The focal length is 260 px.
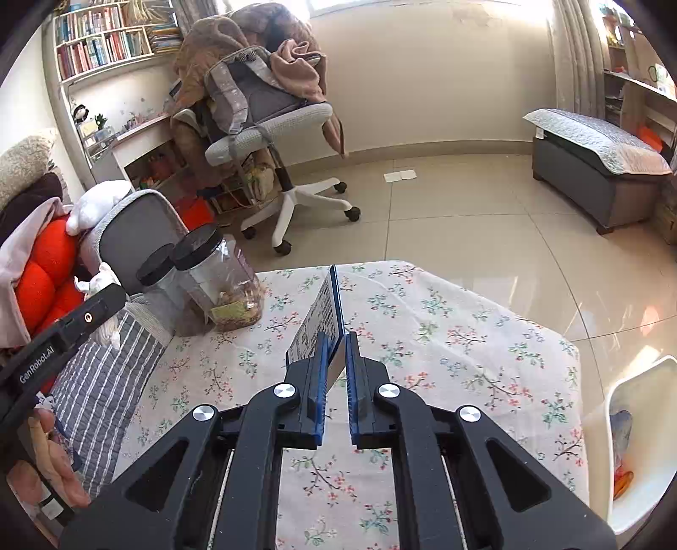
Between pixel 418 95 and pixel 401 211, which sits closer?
pixel 401 211

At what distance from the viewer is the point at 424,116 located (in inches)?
51.25

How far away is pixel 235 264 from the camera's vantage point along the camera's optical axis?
38.6 centimetres

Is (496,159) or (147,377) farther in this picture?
(496,159)

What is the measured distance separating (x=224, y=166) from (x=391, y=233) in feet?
2.819

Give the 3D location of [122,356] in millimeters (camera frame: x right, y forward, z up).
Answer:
(-386, 331, -143)

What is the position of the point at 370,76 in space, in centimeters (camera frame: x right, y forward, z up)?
(18.8, 119.3, 117.6)

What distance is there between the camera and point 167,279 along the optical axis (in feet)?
1.185

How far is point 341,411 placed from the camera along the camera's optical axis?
0.894 feet

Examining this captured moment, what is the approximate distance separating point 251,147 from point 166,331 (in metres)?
0.605

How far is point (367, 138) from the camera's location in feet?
4.922

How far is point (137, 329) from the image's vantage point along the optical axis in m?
0.371

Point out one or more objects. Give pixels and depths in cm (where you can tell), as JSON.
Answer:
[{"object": "flat blue-edged packet", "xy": [320, 322]}, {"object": "white bin", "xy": [635, 457]}, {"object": "floral tablecloth", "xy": [444, 339], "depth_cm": 31.7}]

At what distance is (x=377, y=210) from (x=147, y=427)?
1.079 metres

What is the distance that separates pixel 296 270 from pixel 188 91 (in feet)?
3.004

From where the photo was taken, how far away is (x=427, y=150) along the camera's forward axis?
4.700 ft

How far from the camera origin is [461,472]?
0.047 meters

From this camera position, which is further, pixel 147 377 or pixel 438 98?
pixel 438 98
